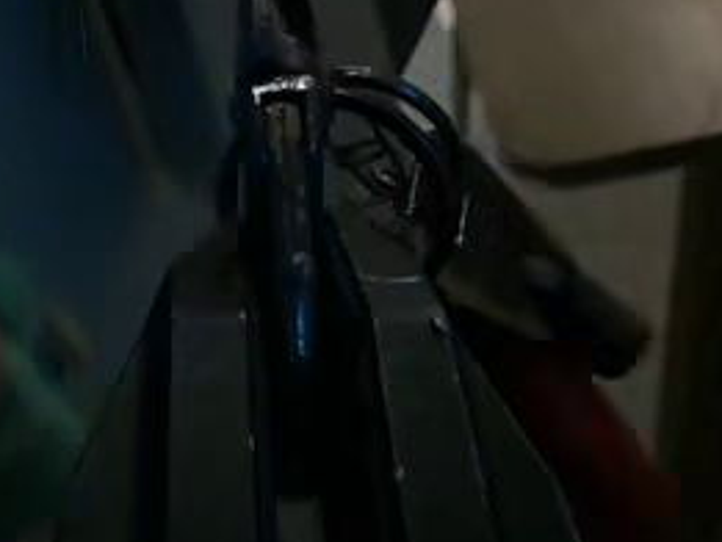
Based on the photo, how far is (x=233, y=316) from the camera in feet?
0.297

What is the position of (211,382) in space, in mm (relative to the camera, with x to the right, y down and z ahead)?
(-11, 8, 84)

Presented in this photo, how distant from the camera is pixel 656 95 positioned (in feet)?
1.894

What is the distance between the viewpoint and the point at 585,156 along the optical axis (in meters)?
0.553

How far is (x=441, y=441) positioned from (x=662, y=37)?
56.6cm

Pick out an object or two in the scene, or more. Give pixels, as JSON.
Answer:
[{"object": "metal key ring", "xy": [347, 134]}]

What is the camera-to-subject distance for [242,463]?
0.079 m

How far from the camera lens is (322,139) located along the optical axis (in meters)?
0.110

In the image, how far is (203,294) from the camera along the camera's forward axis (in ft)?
0.306

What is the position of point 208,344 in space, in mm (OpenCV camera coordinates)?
(-12, 6, 88)

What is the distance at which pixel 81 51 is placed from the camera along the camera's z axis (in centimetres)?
27.5

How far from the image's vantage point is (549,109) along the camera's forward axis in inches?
22.92

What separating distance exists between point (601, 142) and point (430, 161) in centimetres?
43.2

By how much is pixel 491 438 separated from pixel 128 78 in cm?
22.4
